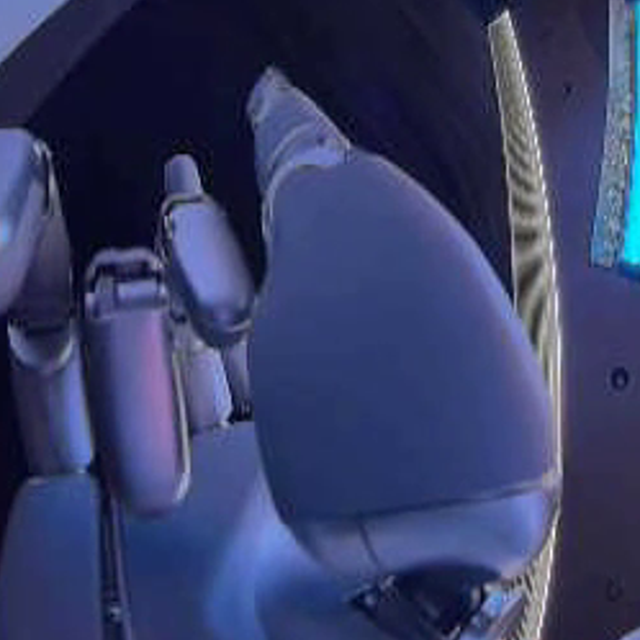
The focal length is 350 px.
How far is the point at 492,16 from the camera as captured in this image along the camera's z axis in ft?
7.983

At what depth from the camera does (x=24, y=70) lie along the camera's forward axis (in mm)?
184

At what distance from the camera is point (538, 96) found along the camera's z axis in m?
1.906

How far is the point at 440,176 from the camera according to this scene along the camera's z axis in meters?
1.402

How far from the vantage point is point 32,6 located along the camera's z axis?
134 mm

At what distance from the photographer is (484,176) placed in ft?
5.834

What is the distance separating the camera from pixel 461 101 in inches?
67.35
